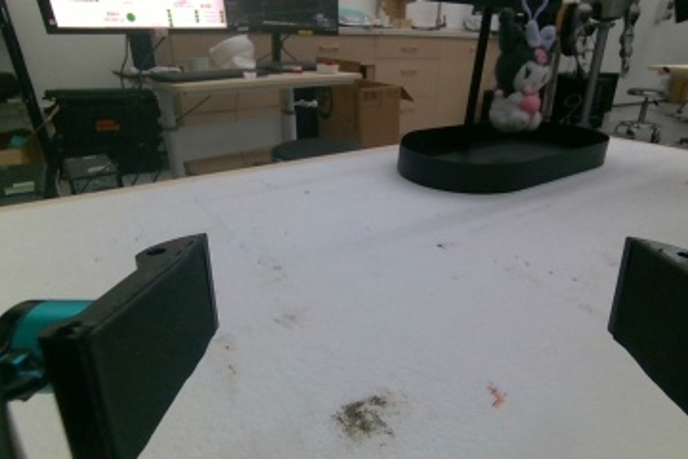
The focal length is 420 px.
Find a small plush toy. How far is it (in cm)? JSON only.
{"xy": [526, 43], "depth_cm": 48.1}
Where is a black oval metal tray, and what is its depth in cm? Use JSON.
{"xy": [459, 173], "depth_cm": 39.4}
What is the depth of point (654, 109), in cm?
360.6
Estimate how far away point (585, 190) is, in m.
0.419
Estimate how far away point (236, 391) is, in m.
0.173
